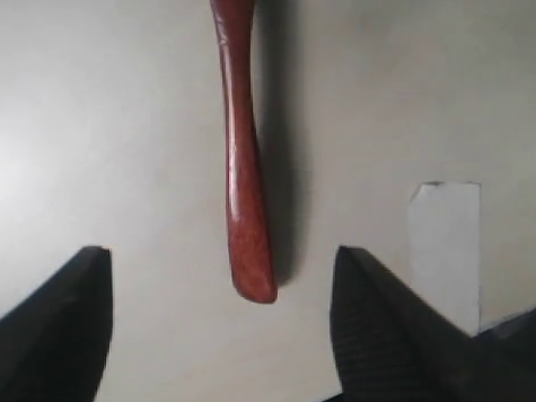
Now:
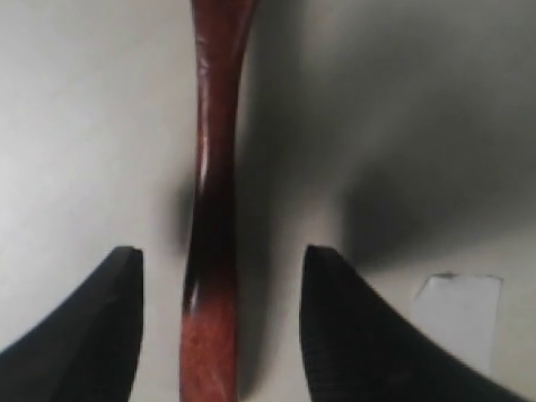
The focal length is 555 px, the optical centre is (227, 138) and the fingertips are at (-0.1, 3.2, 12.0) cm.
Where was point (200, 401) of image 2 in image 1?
[247, 282]
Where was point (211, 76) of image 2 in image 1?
[229, 46]
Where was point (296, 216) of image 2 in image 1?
[307, 134]
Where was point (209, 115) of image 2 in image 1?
[230, 75]
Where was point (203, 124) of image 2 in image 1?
[227, 82]
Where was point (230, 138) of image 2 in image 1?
[248, 91]
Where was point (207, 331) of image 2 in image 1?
[245, 229]
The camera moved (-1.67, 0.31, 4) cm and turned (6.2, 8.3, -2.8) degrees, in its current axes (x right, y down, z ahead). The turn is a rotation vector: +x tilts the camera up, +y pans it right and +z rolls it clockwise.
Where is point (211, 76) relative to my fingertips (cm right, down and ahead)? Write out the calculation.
Match in image 1: (229, 46)
Lens distortion: small
With the camera's turn undone = (229, 46) rotated by (-6.2, -8.3, 2.8) degrees = (152, 105)
Shift in x = 152 − 211 = -59 px
Pixels from centre = 152 − 227 = -75 px
Depth = (focal length × move right − pixels from centre × move ahead) ÷ shift = (555 × (-1.67) − (-75) × 4) ÷ (-59) = (-926.85 − (-300)) ÷ (-59) = -626.85 ÷ (-59) = 10.6 cm
Right of the camera = (x − centre x) × depth ÷ focal length = (211 − 227) × 10.6 ÷ 555 = -0.3 cm
Down from the camera = (y − centre y) × depth ÷ focal length = (76 − 138) × 10.6 ÷ 555 = -1.2 cm
From the fingertips = (right, down, depth) − fingertips = (-0.3, -1.2, 10.6) − (-0.1, 3.2, 12.0) = (-0.2, -4.4, -1.4) cm
Would closing now pinch that exact spot? no
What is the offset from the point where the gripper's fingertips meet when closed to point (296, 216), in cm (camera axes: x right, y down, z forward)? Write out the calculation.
Match in image 1: (307, 134)
Lens distortion: small
With the camera's turn undone = (307, 134) rotated by (-6.2, -8.3, 2.8) degrees = (225, 196)
Shift in x = 225 − 296 = -71 px
Pixels from centre = 225 − 227 = -2 px
Depth = (focal length × move right − pixels from centre × move ahead) ÷ shift = (555 × (-1.67) − (-2) × 4) ÷ (-71) = (-926.85 − (-8)) ÷ (-71) = -918.85 ÷ (-71) = 12.9 cm
Right of the camera = (x − centre x) × depth ÷ focal length = (296 − 227) × 12.9 ÷ 555 = 1.6 cm
Down from the camera = (y − centre y) × depth ÷ focal length = (216 − 138) × 12.9 ÷ 555 = 1.8 cm
From the fingertips = (right, down, depth) − fingertips = (1.6, 1.8, 12.9) − (-0.1, 3.2, 12.0) = (1.7, -1.4, 0.9) cm
Would closing now pinch that exact spot? maybe
